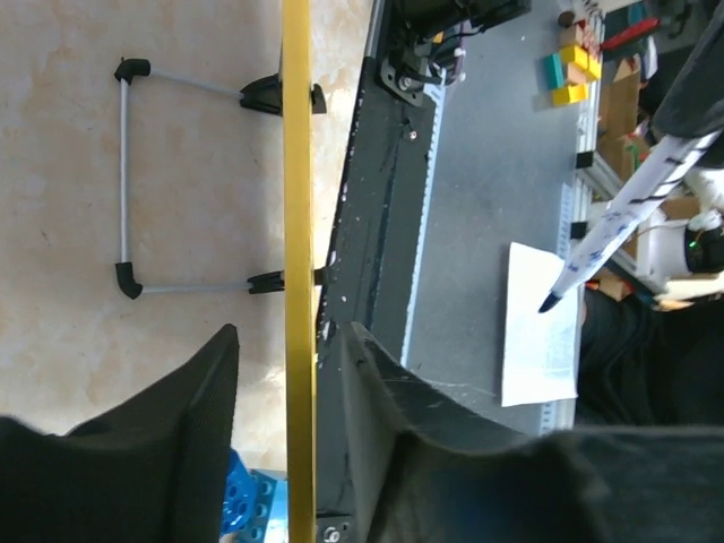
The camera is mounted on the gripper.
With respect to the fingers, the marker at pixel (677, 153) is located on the right.
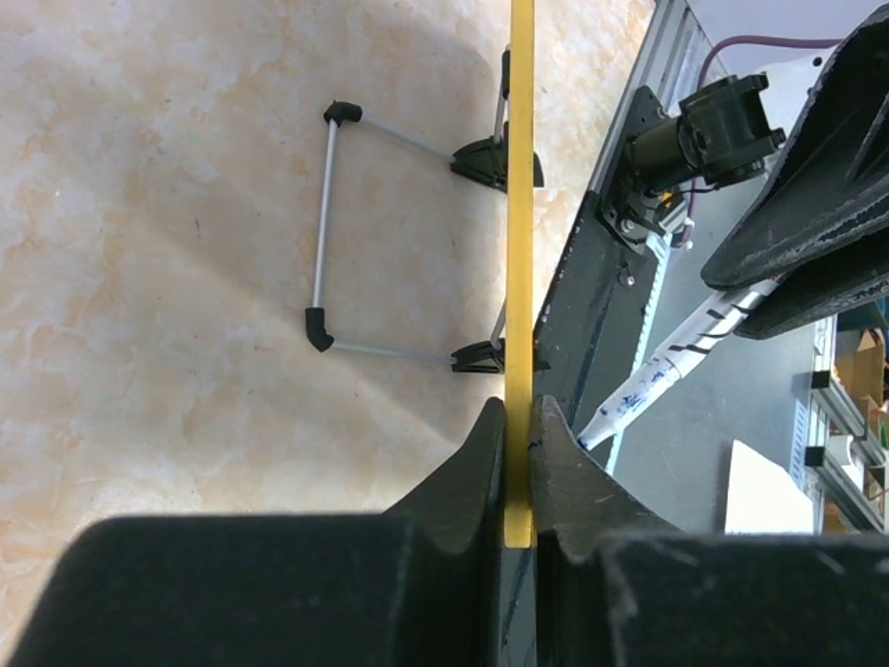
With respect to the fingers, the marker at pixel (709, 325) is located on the right.
